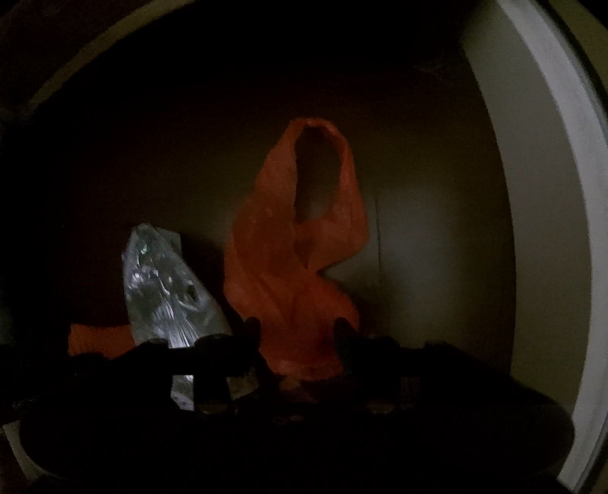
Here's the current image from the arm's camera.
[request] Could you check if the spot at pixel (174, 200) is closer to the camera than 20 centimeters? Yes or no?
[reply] No
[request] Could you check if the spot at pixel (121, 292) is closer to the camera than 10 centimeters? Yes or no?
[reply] No
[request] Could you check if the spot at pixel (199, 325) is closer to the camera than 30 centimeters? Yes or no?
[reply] Yes
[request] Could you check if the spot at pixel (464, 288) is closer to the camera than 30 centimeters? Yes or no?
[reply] Yes
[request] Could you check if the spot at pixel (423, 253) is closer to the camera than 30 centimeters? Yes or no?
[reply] Yes
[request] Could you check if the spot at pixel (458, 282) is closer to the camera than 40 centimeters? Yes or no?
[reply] Yes
